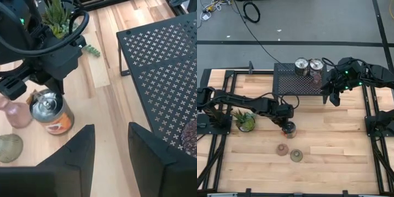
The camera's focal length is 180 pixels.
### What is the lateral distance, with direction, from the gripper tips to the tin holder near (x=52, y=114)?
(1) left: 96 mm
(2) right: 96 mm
(1) left: 96 mm

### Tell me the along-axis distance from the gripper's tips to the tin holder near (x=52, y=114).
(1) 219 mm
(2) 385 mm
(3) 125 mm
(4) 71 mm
(1) 219 mm

